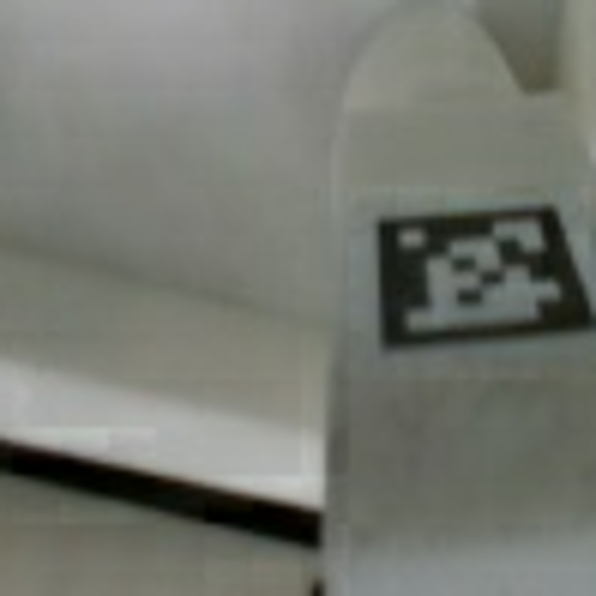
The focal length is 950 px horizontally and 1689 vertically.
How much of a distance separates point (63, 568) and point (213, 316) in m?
0.031

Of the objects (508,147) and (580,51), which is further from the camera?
(580,51)

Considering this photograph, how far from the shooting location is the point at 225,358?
5.97 inches

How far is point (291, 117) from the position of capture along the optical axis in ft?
0.517

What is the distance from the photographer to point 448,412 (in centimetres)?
7.8

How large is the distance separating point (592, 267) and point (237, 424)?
6.4cm

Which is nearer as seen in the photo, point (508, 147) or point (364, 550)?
point (364, 550)

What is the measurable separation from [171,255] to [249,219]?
1.3 centimetres

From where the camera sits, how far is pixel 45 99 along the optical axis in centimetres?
15.8

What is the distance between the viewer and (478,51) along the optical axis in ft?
0.490

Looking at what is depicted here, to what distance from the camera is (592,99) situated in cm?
13.2

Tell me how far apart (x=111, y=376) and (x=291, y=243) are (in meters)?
0.034

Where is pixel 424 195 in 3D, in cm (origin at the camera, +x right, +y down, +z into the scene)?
(1.4, -0.6, 10.6)

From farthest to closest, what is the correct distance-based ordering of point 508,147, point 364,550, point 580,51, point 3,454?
point 3,454 > point 580,51 > point 508,147 > point 364,550

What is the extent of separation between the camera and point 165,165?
160 millimetres

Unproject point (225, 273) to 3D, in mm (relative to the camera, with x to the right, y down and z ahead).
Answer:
(-12, -2, 163)

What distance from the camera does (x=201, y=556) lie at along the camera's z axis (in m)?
0.164

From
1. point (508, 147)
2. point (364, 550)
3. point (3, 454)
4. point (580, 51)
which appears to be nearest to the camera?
point (364, 550)

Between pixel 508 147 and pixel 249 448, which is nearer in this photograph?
pixel 508 147

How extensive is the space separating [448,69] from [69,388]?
6.1 centimetres

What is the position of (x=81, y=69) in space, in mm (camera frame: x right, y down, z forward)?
(-34, -21, 157)

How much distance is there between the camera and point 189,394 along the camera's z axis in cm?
14.3
